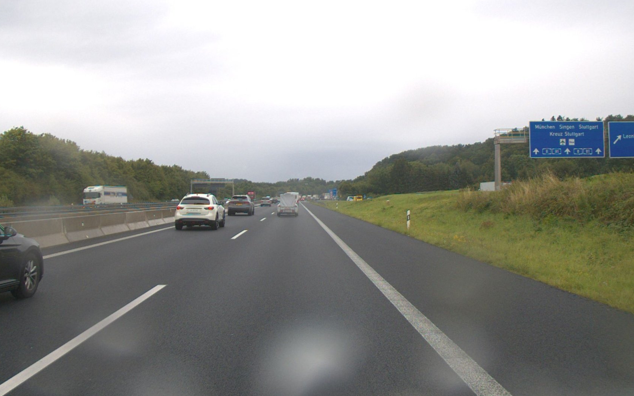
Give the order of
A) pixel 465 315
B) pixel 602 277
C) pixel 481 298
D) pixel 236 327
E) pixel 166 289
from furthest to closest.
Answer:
pixel 602 277 → pixel 166 289 → pixel 481 298 → pixel 465 315 → pixel 236 327

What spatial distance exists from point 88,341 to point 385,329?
3338 mm

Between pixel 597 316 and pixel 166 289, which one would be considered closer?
pixel 597 316

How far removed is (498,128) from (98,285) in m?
64.6

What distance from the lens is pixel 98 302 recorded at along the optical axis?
874 cm

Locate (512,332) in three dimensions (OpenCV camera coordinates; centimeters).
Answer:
(228, 150, 709)

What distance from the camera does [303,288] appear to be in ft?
33.7

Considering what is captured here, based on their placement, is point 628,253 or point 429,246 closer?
point 628,253

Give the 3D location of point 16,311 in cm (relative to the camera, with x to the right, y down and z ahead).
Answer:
(-407, 147, 811)

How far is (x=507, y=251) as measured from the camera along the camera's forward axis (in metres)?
18.2

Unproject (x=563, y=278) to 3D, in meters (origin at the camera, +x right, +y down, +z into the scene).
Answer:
(4.86, 1.50, 12.00)

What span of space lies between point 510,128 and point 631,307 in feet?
208

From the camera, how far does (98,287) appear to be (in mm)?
10115

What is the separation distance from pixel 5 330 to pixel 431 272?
27.9 feet

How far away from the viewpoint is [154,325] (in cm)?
721

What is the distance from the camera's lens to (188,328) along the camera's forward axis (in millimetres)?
7103

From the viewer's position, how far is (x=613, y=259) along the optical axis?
48.5 ft

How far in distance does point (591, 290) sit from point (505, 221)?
51.5 ft

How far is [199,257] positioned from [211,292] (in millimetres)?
5801

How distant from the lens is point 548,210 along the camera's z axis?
2303 cm

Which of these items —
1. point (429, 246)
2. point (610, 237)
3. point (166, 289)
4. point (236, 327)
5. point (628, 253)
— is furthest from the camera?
point (429, 246)

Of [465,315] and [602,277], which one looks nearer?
[465,315]

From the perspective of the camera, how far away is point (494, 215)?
93.2 feet
